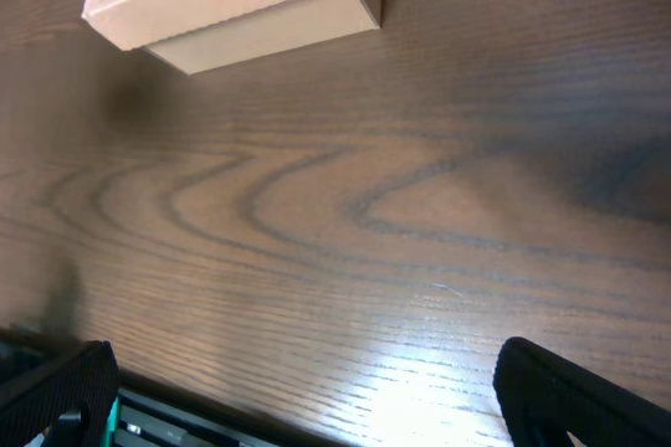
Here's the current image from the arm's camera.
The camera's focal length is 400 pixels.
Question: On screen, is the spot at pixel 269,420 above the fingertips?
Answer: no

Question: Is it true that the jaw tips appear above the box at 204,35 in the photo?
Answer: no

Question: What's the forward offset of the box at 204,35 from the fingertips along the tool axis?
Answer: 26.5 centimetres

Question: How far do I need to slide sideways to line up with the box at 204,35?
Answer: 7.6 centimetres left

